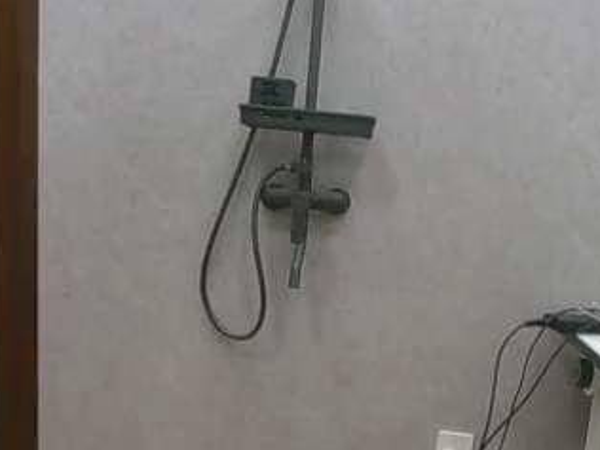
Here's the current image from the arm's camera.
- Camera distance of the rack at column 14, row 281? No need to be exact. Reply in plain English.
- From the viewpoint of this photo, the rack at column 14, row 281 is 96 centimetres away.
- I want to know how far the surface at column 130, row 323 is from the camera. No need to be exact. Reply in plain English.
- The distance between the lens and the surface at column 130, row 323 is 177 centimetres.
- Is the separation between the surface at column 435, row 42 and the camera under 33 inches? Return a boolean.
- false
